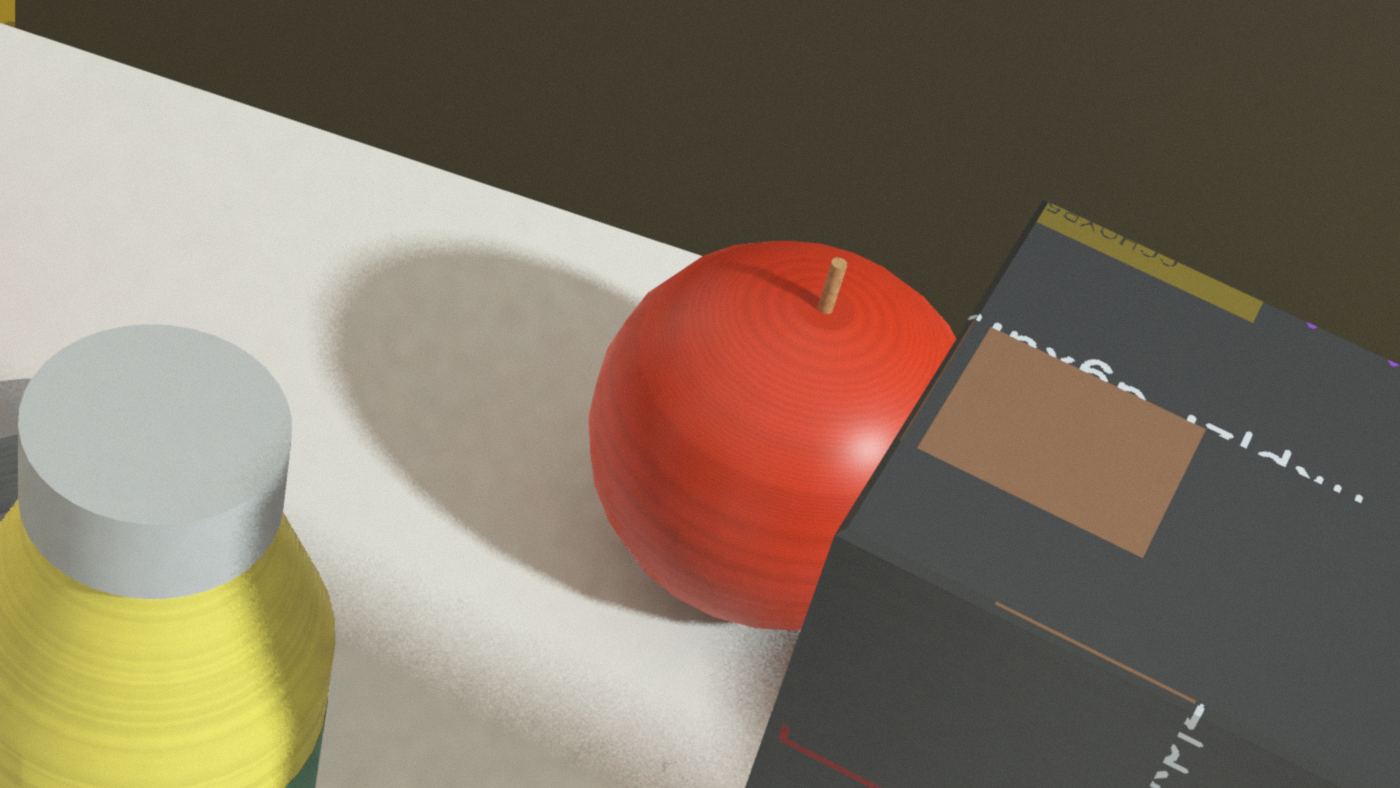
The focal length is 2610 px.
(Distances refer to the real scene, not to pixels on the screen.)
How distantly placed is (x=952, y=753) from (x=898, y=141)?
1.852ft

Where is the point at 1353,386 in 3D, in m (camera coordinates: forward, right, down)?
(0.266, 0.067, -0.001)

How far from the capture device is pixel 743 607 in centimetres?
42.2

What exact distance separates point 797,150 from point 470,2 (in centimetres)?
11.2

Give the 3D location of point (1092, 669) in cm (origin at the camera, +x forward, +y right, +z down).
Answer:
(23.6, 3.5, 2.5)

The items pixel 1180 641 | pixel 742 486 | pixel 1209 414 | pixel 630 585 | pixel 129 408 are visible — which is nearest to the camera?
pixel 1180 641

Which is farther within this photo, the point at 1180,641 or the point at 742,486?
the point at 742,486

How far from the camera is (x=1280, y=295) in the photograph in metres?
0.805

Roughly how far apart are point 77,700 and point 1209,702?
5.26 inches

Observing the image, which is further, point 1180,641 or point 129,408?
point 129,408

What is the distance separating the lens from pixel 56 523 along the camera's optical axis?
0.286 m

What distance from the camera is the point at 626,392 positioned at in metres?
0.419

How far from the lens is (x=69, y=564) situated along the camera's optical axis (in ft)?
0.949

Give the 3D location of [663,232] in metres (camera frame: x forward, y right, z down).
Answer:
(0.855, -0.012, -0.053)

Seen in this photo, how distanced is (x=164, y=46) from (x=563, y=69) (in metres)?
0.139

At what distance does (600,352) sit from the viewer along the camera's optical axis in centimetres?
48.5

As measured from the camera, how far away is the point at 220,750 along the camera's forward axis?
1.001 ft

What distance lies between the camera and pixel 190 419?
0.293 metres

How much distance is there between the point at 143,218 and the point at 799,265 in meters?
0.136

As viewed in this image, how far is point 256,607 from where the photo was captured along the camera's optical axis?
302 mm

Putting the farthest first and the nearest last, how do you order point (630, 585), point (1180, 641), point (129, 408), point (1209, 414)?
point (630, 585) > point (129, 408) > point (1209, 414) > point (1180, 641)

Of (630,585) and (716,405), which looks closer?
(716,405)

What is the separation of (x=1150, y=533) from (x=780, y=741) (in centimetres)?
4.4
